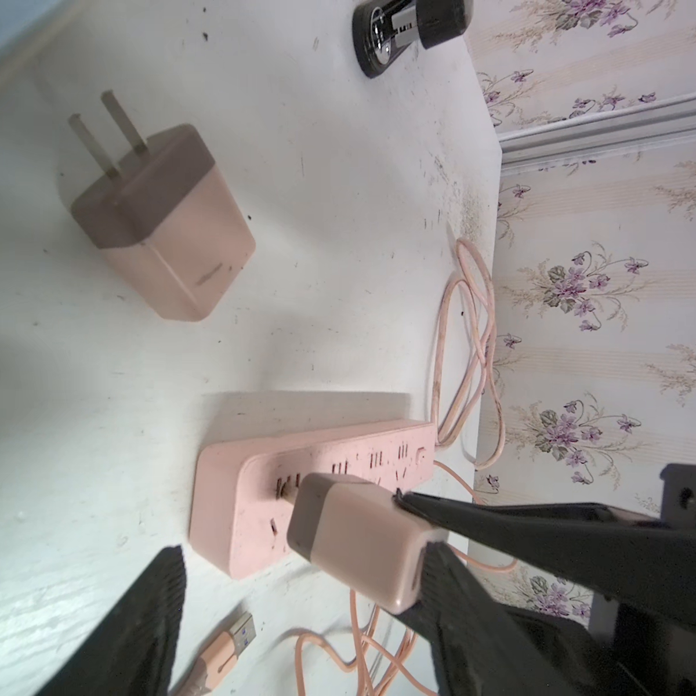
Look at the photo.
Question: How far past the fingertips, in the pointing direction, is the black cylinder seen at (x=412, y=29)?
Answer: About 22.0 centimetres

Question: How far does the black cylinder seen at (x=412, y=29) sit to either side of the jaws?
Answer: 6.3 centimetres to the right

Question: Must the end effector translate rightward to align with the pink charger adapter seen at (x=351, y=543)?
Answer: Yes

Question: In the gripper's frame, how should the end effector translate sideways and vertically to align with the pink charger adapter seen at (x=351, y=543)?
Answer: 1.5 centimetres to the right / 2.3 centimetres down

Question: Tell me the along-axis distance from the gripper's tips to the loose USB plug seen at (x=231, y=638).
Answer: About 3.8 centimetres

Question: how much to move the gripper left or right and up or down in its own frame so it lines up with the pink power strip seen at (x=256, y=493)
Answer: 1.9 centimetres to the left / 2.8 centimetres down

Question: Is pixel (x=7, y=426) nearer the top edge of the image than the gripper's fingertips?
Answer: Yes

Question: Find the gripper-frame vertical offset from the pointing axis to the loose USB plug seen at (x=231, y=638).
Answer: 10.2 centimetres down

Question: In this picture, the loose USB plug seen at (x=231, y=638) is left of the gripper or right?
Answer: Left

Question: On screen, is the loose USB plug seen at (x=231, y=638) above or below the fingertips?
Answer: Below

